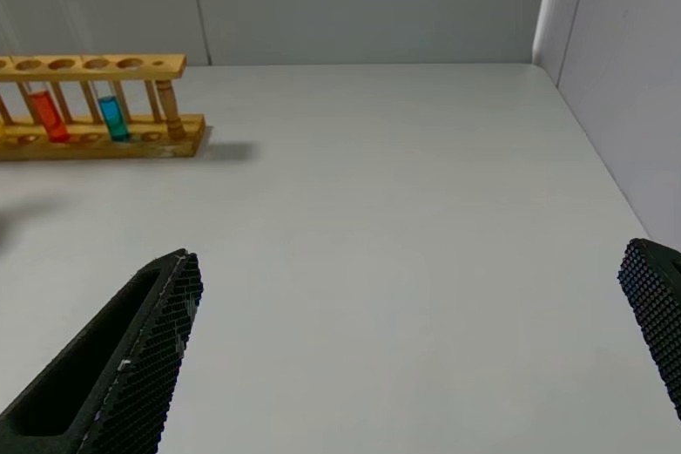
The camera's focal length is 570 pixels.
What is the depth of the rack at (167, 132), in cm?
55.3
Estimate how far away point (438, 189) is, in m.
0.543
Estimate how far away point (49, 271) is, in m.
0.436
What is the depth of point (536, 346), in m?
0.393
